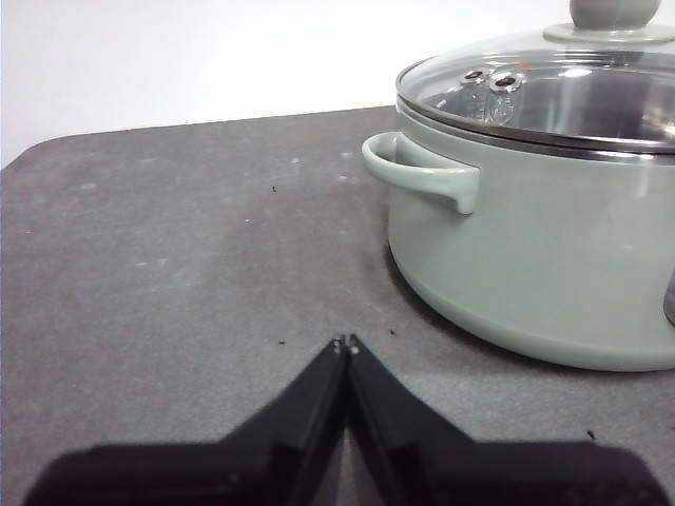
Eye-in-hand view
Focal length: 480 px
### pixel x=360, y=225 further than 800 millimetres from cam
nope

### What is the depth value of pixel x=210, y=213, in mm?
about 470 millimetres

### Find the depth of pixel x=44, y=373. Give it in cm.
about 29.6 centimetres

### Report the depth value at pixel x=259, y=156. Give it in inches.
about 23.6 inches

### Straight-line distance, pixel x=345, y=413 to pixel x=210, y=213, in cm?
about 38.5 centimetres

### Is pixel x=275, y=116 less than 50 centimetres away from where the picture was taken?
nope

